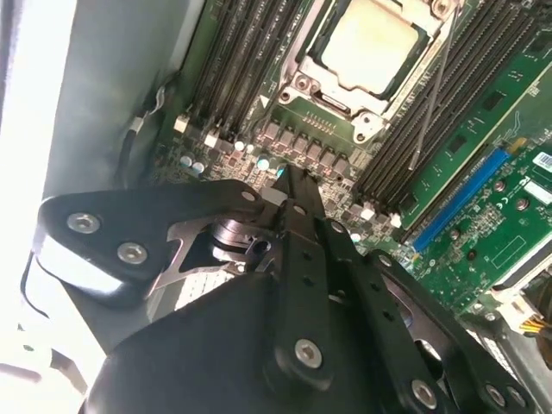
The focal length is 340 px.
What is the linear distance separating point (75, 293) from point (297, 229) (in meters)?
0.064

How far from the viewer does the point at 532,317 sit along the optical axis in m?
0.267

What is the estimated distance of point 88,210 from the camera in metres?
0.077

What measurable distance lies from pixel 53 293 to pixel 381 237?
233 mm

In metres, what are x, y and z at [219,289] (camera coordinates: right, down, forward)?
(-0.013, 0.020, 0.080)

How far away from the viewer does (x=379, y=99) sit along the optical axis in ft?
0.679

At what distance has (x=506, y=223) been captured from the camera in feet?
0.647

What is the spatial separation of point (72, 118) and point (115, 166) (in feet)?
0.216

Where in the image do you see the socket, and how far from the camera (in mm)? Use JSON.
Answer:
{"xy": [358, 111], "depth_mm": 215}

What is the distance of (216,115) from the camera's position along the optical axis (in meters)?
0.219

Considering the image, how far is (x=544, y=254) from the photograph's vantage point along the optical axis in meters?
0.181

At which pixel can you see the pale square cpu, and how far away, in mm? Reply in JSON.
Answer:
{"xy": [372, 43], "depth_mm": 190}

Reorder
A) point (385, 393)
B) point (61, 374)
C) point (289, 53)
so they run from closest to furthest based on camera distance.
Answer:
1. point (385, 393)
2. point (61, 374)
3. point (289, 53)

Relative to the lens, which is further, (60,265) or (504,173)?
(504,173)

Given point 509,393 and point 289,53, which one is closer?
point 509,393

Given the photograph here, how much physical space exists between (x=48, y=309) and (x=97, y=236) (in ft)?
0.066

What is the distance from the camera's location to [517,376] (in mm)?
275

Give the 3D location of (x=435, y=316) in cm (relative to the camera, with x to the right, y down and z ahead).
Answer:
(4.8, 3.3, 10.0)

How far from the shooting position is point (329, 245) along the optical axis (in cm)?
11.4
